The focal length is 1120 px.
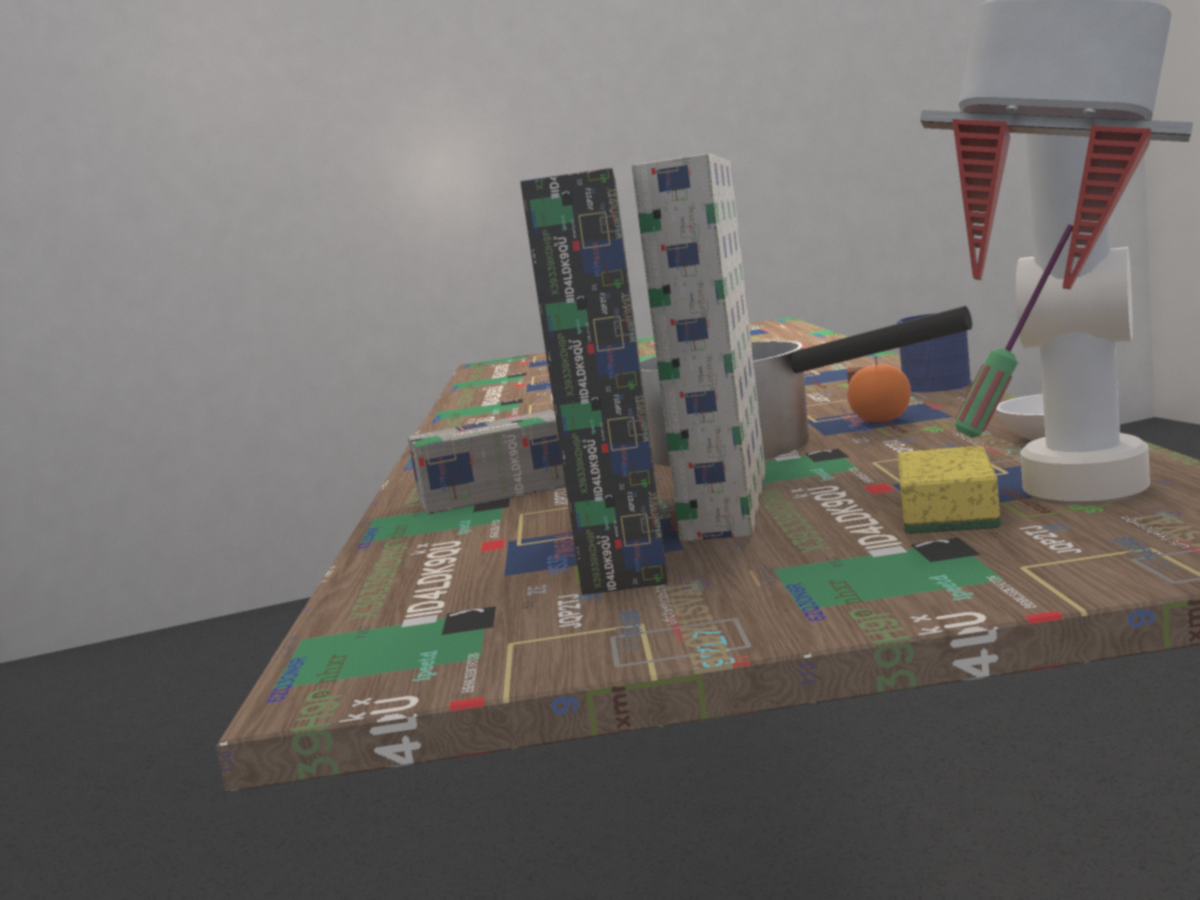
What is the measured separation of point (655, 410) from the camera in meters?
1.089

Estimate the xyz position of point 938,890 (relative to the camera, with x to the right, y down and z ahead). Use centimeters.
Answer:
(56.0, 72.8, 185.3)

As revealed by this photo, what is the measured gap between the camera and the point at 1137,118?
1.690ft

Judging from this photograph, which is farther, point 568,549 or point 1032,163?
point 568,549

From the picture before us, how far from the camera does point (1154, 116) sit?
4550 mm

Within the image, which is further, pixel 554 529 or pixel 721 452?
pixel 554 529

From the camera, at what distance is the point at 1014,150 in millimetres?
4473

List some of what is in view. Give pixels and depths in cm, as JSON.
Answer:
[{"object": "box", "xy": [487, 461], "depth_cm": 104.5}]

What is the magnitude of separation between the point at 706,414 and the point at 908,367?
56.0cm

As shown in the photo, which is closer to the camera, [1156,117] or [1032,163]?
[1032,163]

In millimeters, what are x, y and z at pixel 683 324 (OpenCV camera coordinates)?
(60, -90, 803)

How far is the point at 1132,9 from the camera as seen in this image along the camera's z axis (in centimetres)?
50.5

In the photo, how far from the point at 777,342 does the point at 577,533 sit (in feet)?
1.641

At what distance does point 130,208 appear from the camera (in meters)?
3.628

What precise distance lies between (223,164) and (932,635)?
3.545 meters

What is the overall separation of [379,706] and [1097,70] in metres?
0.479

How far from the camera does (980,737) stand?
7.650 ft

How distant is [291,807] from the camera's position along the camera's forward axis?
2.452 meters
